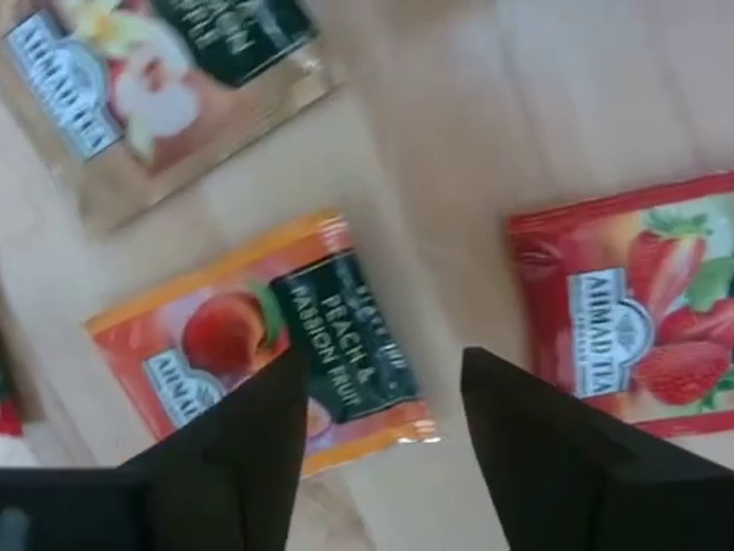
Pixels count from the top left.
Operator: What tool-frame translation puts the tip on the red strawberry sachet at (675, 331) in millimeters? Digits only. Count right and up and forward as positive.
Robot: (67, 4, 7)
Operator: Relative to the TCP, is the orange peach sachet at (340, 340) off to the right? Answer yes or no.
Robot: No.
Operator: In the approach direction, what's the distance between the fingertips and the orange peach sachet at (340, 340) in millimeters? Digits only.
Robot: 18
